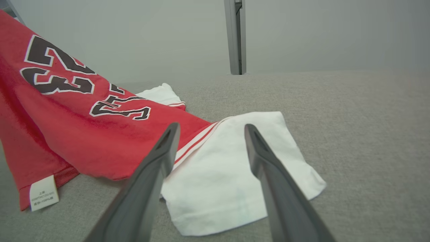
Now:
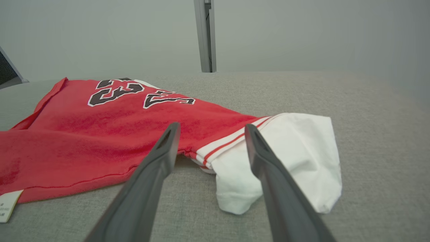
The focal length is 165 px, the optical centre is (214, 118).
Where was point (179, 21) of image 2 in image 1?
[208, 23]
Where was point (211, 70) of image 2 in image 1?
[240, 72]
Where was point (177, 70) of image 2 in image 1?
[206, 72]
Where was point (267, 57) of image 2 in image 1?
[302, 55]
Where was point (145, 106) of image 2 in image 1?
moved
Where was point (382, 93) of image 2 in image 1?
out of view
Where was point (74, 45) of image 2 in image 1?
[109, 52]
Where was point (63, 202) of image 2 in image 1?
hidden
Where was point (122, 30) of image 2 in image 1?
[153, 35]
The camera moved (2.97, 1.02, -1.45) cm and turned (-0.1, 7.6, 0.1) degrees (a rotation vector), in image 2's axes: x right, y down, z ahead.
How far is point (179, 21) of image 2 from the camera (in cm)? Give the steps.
Match in image 1: (208, 23)
Lens distortion: small
Corrected for the turn = (208, 23) rotated by (0.1, -7.6, -0.1) degrees = (186, 21)
Disparity in x = 186 - 179 = 7 px, too small to triangulate
Depth by eye ~ 58.9 cm
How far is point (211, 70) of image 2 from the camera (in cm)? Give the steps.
Match in image 1: (240, 72)
Lens distortion: small
Corrected for the turn = (240, 72) rotated by (0.1, -7.6, -0.1) degrees = (218, 72)
Disparity in x = 218 - 211 = 7 px, too small to triangulate
Depth by eye ~ 70.3 cm
